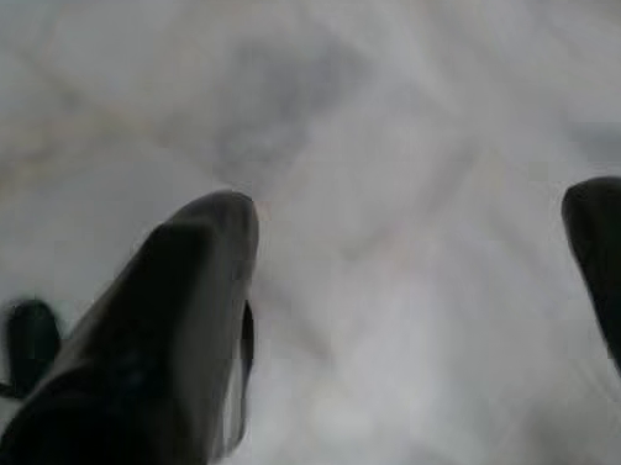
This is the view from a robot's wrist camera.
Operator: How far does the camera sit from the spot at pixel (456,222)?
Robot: roughly 67.6 cm
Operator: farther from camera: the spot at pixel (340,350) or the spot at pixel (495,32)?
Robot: the spot at pixel (495,32)
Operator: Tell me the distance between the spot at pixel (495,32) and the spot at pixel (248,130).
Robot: roughly 42.6 cm
